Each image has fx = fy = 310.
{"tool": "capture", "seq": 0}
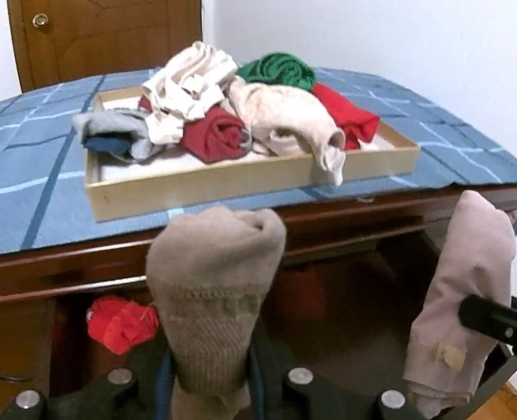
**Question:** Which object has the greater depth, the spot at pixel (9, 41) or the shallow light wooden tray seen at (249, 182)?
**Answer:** The spot at pixel (9, 41)

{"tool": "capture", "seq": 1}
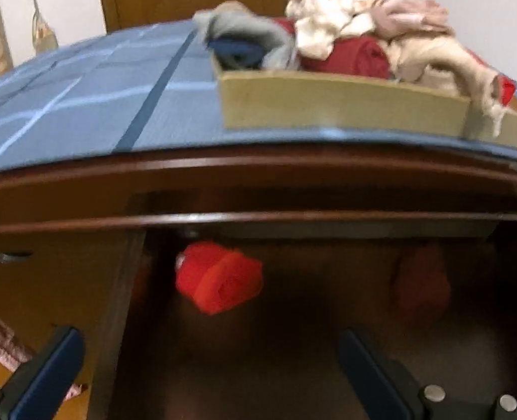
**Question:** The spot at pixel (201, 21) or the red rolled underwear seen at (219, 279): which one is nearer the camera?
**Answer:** The spot at pixel (201, 21)

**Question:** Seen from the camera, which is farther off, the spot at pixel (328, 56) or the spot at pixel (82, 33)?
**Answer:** The spot at pixel (82, 33)

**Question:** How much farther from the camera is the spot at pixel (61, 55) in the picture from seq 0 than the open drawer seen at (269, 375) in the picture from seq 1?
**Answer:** 792 millimeters

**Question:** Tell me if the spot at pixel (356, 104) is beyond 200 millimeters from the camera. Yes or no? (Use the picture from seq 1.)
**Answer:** No

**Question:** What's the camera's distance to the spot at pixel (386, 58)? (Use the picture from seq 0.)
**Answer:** ~794 millimeters

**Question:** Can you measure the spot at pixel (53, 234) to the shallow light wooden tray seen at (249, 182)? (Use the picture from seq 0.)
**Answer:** ~143 millimeters

